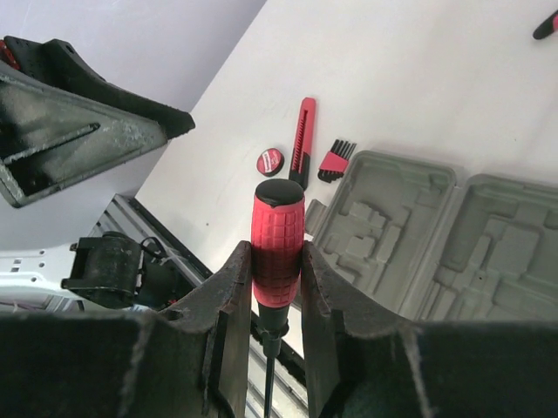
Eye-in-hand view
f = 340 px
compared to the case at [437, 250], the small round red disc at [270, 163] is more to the left in this shot.
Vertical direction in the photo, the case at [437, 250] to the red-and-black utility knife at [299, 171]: up.
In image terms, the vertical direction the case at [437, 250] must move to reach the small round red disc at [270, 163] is up.
